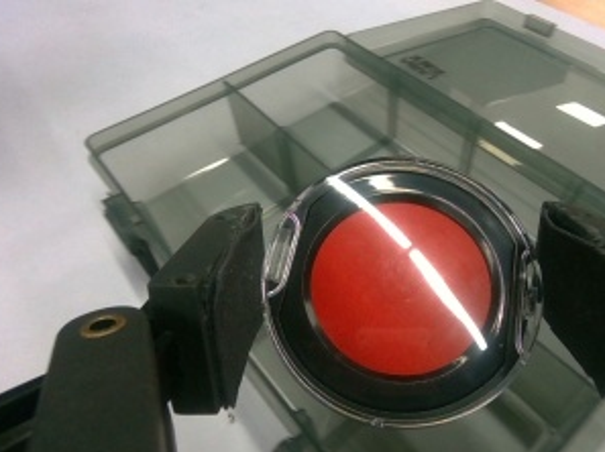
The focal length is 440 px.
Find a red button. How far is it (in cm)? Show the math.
Pixel: (400, 286)
Opposite edges: (310, 288), (489, 288)
Apparent size = 489 − 310 = 179 px
Physical size ≈ 3.7 cm
Depth = focal length × physical size / apparent size = 440 × 3.7 / 179 = 9.1 cm
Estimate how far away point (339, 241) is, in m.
0.092
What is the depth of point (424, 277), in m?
0.090
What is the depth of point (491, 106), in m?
0.250
